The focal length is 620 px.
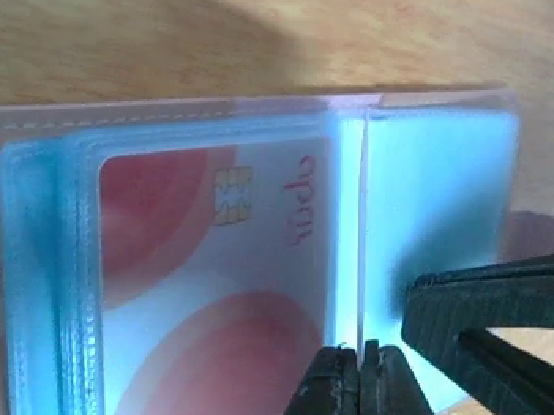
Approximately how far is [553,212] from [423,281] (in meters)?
0.084

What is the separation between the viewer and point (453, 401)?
204mm

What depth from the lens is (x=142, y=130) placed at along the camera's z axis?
4.39 inches

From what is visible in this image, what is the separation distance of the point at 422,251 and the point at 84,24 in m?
0.104

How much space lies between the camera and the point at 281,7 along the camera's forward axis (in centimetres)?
13.3

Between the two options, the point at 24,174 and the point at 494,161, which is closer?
the point at 24,174

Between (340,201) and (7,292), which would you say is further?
(340,201)

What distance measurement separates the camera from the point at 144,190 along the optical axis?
111mm

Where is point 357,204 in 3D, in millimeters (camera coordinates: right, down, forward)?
(20, -1, 152)

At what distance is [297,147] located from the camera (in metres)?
0.129

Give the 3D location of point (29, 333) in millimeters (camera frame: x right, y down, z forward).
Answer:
(-40, 20, 109)

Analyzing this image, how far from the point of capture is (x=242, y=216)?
124 millimetres

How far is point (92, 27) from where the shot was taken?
11.2 cm

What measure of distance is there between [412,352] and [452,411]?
0.162 feet

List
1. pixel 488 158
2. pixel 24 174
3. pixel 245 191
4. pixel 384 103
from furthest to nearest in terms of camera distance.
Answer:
pixel 488 158 > pixel 384 103 > pixel 245 191 > pixel 24 174

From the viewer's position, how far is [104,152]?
105 mm

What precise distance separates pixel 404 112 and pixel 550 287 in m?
0.057

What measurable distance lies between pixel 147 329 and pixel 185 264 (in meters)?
0.013

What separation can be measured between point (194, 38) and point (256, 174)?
0.097ft

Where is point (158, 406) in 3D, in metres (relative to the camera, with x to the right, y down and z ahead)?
(-0.022, 0.037, 0.124)

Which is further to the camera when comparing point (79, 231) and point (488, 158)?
point (488, 158)

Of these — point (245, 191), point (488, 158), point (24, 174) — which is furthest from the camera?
point (488, 158)

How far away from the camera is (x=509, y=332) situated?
221 millimetres
